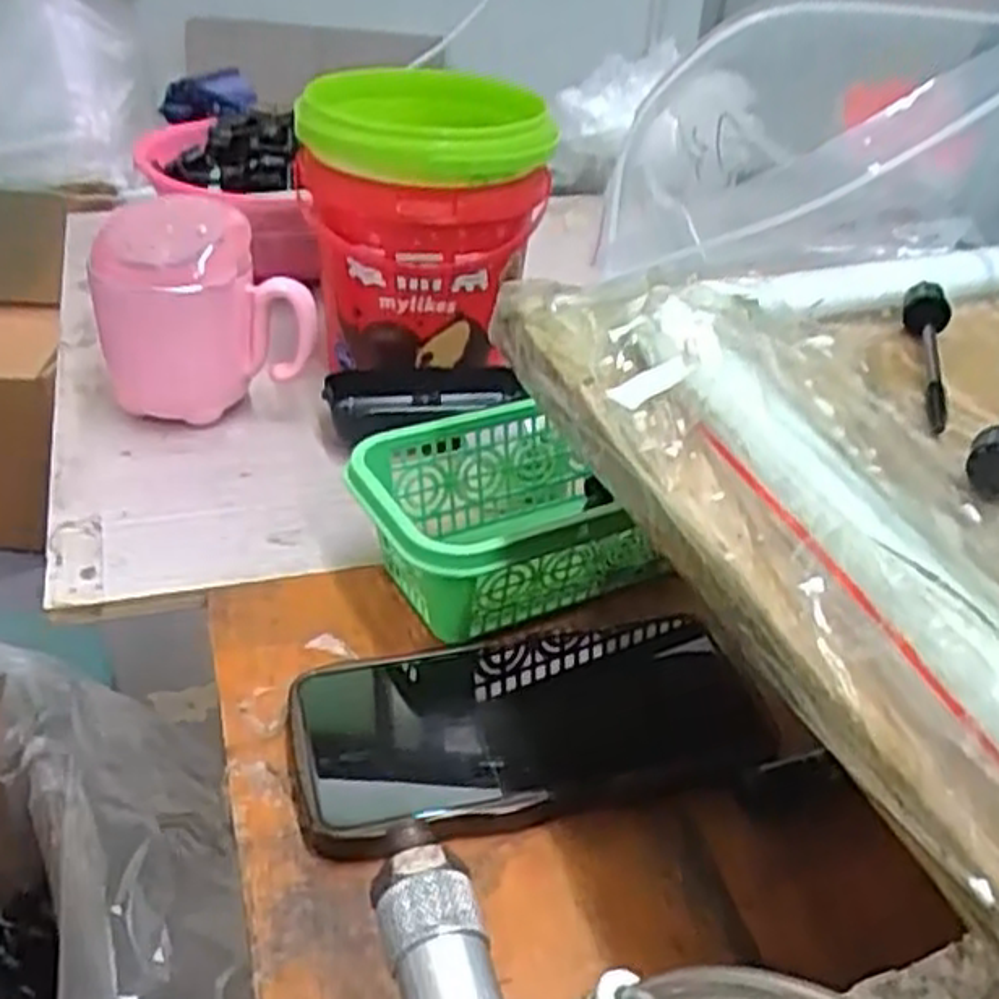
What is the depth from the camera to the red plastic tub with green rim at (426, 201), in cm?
58.3
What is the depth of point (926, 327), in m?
0.324
